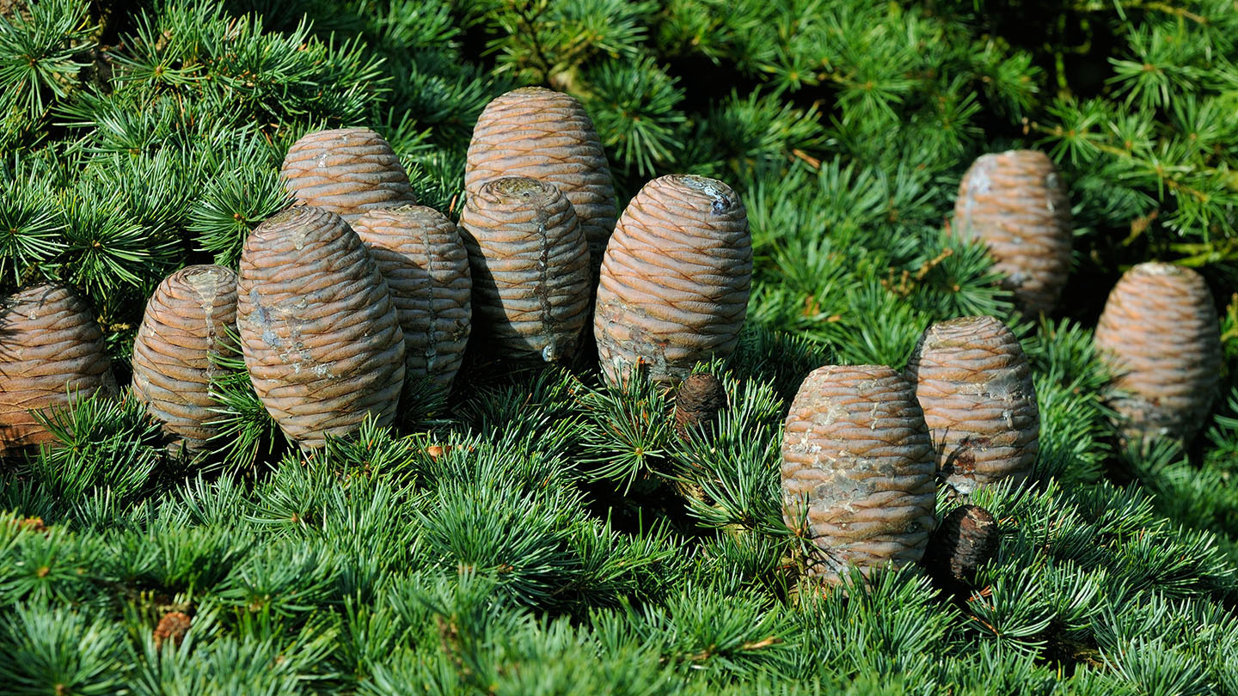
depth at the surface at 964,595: 0.544 m
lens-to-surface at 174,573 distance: 0.472 m
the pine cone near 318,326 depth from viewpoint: 0.523 m
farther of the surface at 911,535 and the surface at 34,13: the surface at 34,13
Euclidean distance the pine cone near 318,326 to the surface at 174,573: 0.100 m
